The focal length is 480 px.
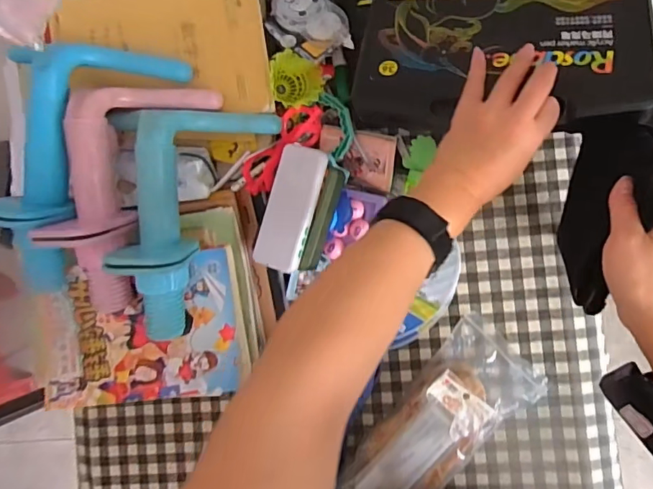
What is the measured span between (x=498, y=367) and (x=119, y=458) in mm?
483

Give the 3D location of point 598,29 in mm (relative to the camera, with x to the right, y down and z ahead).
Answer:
(236, -187, 369)

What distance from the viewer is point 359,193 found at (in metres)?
0.560

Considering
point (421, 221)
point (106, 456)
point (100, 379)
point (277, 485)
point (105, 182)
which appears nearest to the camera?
point (277, 485)

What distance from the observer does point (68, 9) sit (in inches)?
20.70

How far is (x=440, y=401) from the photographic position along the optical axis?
0.531m

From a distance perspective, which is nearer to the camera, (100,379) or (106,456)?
(100,379)

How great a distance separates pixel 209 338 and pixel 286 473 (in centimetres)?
30.6

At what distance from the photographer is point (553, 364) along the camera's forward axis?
1.703ft

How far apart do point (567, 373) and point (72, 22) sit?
0.646m

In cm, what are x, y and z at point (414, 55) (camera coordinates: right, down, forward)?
(8.2, -17.4, 42.1)

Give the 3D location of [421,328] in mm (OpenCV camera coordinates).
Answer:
(114, 95, 562)

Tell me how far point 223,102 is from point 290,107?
6.8 cm

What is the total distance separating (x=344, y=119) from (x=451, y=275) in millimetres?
215

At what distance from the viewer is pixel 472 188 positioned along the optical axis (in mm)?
366

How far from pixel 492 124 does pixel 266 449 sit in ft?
0.854

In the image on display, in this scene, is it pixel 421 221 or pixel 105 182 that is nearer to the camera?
pixel 421 221

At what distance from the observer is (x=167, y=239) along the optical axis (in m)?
0.491

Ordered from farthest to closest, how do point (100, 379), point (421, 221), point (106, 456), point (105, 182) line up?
point (106, 456) → point (100, 379) → point (105, 182) → point (421, 221)

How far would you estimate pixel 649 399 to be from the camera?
13.36 inches

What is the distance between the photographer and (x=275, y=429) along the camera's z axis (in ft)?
0.836

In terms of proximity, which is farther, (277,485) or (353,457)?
(353,457)

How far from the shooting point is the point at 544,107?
34.6cm
